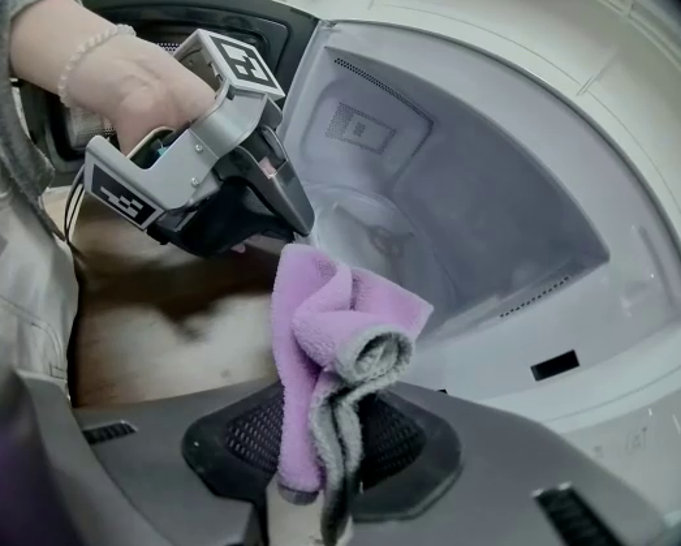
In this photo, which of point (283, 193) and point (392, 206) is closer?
point (283, 193)

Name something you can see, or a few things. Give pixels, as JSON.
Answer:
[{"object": "bunched purple cloth", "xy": [323, 326]}]

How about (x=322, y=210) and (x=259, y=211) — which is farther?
(x=322, y=210)

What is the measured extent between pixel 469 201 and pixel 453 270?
4.93 inches

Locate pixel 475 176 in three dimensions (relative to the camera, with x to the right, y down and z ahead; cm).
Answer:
(22.4, -15.9, 27.3)

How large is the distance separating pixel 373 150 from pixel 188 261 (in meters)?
0.350

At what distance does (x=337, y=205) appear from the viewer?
29.2cm

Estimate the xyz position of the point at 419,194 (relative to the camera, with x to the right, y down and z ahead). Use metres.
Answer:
(0.162, -0.159, 0.374)

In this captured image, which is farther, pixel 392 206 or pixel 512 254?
pixel 392 206

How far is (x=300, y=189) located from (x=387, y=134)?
0.261m

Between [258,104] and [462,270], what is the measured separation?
0.369 metres

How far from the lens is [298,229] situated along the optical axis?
0.609 ft

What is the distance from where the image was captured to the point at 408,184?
1.269 ft

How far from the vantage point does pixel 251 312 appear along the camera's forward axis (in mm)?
194

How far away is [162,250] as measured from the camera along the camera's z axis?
0.176 metres

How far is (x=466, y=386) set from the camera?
101 mm

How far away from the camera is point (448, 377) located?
11.3 centimetres

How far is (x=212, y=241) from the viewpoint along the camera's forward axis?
14.8cm
